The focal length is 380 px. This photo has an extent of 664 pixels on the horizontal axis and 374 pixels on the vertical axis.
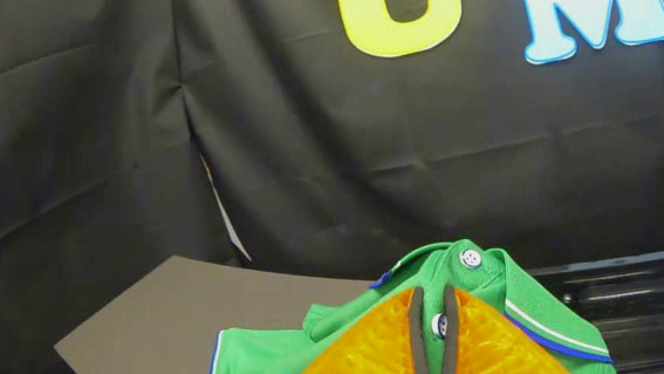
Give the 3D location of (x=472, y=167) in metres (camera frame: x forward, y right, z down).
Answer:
(0.840, 0.321, -0.050)

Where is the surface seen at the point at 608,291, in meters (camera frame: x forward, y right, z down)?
(0.259, 0.227, 0.115)

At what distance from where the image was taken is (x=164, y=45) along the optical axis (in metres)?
0.939

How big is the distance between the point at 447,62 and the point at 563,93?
0.899 ft

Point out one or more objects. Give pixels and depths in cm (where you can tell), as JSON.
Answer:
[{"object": "green polo shirt", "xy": [491, 281]}, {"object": "dark grey tabletop", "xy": [163, 334], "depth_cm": 38.0}]

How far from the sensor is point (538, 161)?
0.761m

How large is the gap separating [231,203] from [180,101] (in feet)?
1.140

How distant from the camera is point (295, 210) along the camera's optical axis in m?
1.059

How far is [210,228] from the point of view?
1.045 meters

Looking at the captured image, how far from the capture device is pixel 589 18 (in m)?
0.592

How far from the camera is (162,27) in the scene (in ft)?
3.039

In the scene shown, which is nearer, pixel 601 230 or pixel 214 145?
pixel 601 230

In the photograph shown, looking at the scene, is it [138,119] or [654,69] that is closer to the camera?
[654,69]

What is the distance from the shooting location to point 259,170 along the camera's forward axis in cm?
103.3

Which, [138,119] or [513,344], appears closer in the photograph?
[513,344]

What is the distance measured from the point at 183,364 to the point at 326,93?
763mm

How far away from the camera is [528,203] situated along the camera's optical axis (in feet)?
2.639

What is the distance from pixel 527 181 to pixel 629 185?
24.9 centimetres
